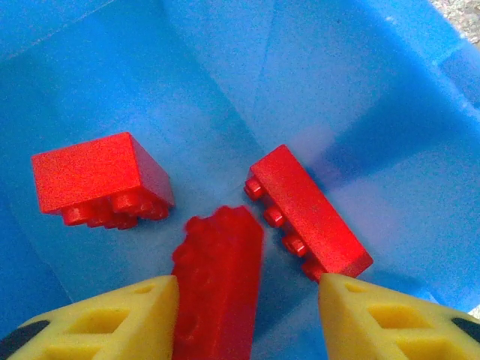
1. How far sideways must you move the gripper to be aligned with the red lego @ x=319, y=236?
3.0 cm right.
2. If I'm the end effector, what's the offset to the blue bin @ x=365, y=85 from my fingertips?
2.8 cm right / 6.2 cm up / 0.4 cm forward.
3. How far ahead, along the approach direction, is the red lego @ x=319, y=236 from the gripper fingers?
~3.2 cm.
